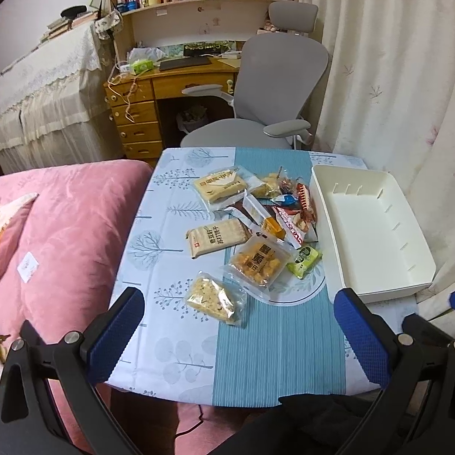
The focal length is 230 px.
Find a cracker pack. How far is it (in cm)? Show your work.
Location: (217, 236)
Edges: (188, 244), (246, 227)
Apparent span = sqrt((246 - 188)^2 + (244 - 227)^2) = 60 px
Real span ≈ 12.5 cm
Distance = focal length * real span / apparent span = 230 * 12.5 / 60 = 47.9 cm
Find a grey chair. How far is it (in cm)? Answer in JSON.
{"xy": [267, 97], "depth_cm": 92.5}
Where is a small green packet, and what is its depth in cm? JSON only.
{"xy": [305, 258], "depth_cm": 42.8}
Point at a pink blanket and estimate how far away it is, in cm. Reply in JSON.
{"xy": [68, 234], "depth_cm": 62.4}
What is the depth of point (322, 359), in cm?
32.6
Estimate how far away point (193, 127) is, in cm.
160.5
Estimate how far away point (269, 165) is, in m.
0.622
